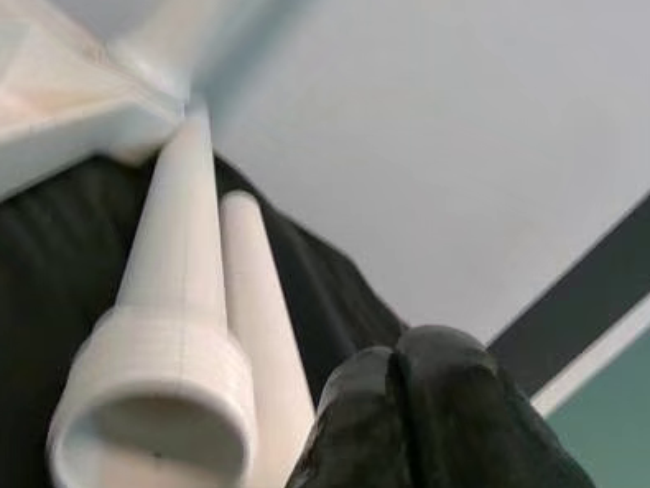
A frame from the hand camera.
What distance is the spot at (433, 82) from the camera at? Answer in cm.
That's 53.2 centimeters.

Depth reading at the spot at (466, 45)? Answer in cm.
Its depth is about 52.5 centimeters.

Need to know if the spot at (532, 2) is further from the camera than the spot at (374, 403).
Yes

